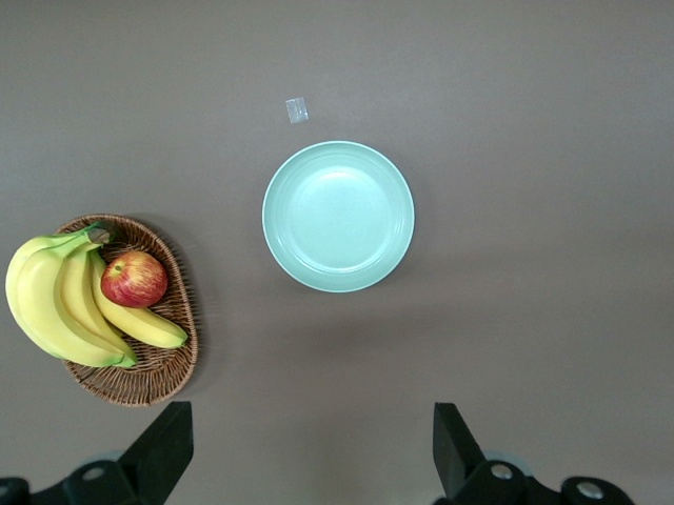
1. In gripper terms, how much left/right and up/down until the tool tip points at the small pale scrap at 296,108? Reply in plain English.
Correction is 1.9 inches left and 8.7 inches up.
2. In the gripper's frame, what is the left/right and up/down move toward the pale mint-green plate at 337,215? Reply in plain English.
Go 0.2 inches right and 3.3 inches up.
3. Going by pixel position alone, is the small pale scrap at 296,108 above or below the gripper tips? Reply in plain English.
The small pale scrap at 296,108 appears above the gripper tips in the picture.
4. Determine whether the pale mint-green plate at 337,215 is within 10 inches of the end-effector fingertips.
no
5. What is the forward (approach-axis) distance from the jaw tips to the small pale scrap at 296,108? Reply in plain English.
I'd say 15.2 inches.
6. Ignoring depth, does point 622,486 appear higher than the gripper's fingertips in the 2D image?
No.
